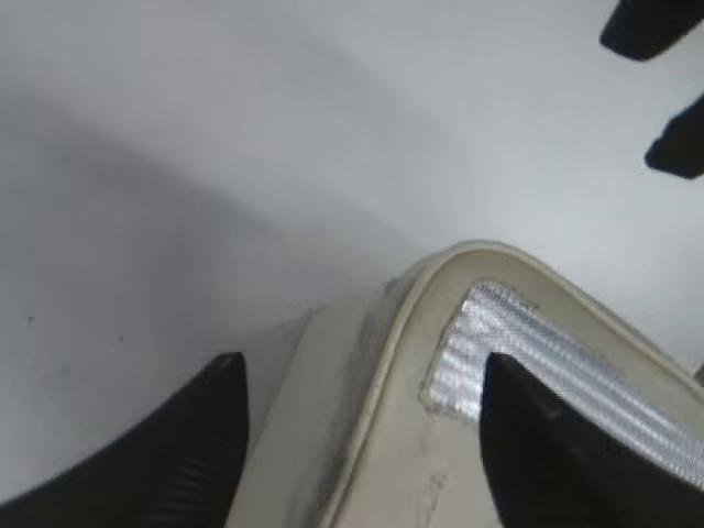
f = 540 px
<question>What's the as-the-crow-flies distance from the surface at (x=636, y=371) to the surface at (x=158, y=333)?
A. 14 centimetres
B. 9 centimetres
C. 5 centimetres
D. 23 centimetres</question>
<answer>D. 23 centimetres</answer>
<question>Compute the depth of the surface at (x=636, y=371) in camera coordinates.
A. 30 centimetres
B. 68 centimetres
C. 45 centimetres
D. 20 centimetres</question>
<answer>D. 20 centimetres</answer>
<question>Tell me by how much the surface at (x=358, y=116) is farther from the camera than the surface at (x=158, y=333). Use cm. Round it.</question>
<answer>5 centimetres</answer>
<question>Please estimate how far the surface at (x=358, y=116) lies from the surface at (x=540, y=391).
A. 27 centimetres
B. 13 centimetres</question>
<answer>A. 27 centimetres</answer>
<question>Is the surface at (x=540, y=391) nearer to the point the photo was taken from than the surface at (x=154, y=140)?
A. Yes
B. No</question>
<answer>A. Yes</answer>
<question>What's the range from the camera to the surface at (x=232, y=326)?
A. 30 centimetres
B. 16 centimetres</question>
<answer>A. 30 centimetres</answer>
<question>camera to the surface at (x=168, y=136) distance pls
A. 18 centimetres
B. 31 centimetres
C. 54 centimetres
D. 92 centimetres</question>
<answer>B. 31 centimetres</answer>
